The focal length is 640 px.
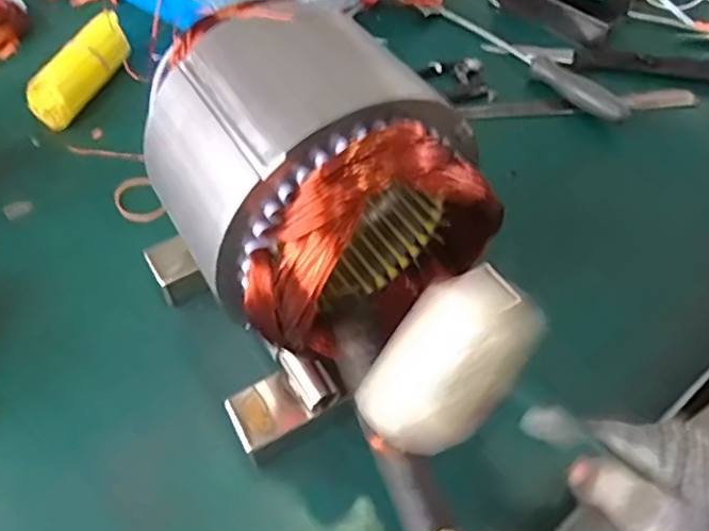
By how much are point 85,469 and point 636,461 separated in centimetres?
30.8

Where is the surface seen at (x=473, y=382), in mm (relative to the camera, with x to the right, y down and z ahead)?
(52, 52, 284)

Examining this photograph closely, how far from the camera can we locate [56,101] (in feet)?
1.838

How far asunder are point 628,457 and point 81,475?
307 millimetres

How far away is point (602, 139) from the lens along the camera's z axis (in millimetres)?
546

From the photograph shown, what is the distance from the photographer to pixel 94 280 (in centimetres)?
46.1

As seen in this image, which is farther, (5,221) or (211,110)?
(5,221)

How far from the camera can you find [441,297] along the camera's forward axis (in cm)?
29.3

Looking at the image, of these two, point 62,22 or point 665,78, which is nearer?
point 665,78

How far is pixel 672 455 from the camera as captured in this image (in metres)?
0.310

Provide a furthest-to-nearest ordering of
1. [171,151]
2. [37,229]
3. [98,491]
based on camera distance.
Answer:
[37,229], [98,491], [171,151]

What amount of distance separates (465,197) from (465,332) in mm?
62

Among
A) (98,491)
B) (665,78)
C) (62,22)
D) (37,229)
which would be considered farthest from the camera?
(62,22)

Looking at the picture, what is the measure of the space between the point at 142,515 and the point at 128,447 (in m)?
0.042

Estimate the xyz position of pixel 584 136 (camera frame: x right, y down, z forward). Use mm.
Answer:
(195, -109, 551)

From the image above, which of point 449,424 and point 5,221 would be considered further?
point 5,221

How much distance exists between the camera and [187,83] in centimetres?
31.9

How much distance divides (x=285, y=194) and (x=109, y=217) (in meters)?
0.271

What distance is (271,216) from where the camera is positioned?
0.288 m

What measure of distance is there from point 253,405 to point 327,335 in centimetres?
7.0

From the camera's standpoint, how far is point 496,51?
0.612 meters

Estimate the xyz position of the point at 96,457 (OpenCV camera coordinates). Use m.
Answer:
(-0.158, 0.117, 0.383)

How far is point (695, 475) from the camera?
30.3 centimetres
